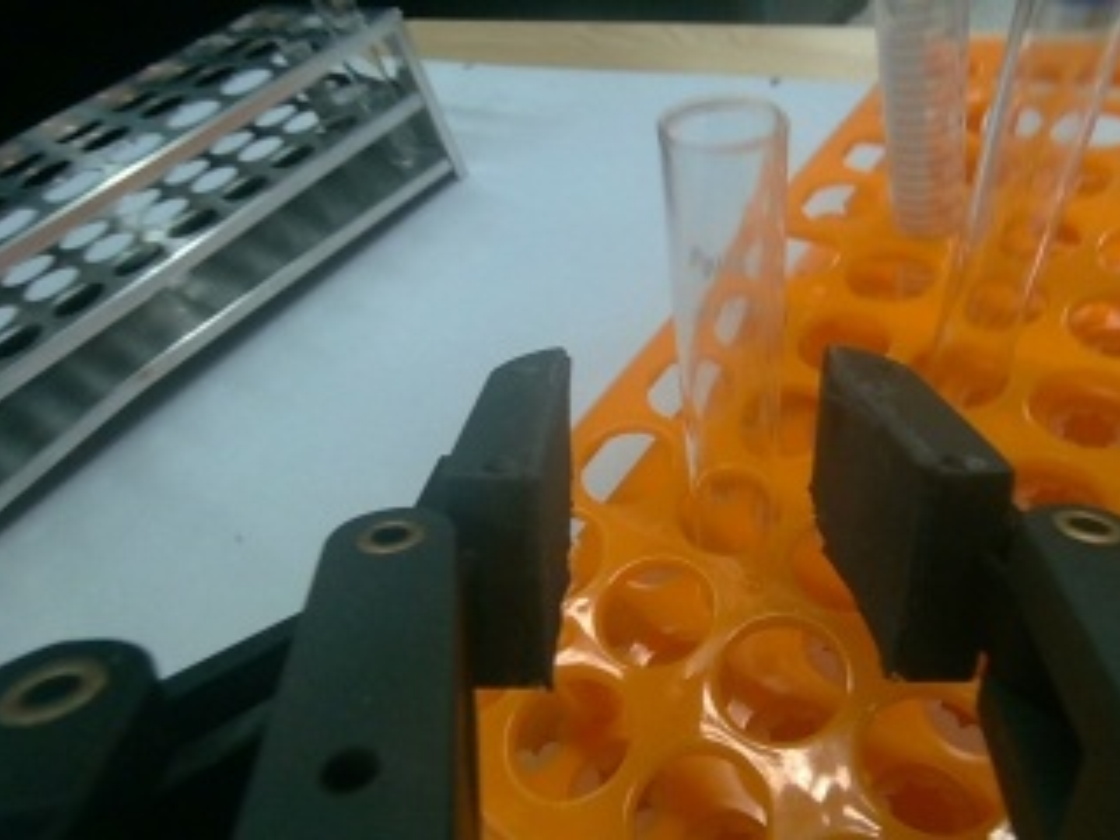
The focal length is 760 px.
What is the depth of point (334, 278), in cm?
31.2
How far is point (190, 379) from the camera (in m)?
0.29
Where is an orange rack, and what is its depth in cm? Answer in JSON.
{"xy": [726, 726], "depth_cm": 10.7}
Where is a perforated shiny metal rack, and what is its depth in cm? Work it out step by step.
Location: (96, 246)
Endpoints: (30, 132), (201, 349)
Size in pixels = sqrt((201 - 30)**2 + (349 - 132)**2) = 276 px
Actual size ~ 10.7 cm
Depth = focal length * actual size / size in pixels = 760 * 10.7 / 276 = 29.5 cm
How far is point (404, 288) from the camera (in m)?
0.29
